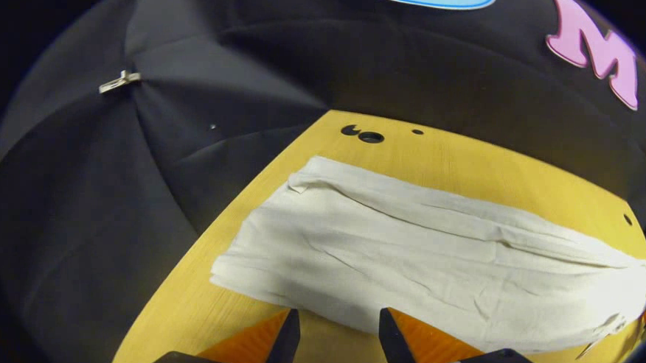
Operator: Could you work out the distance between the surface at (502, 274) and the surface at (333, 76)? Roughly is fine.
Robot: 53cm
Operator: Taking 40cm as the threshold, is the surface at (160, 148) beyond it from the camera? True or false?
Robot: True
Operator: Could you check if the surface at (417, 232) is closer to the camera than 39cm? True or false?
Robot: True
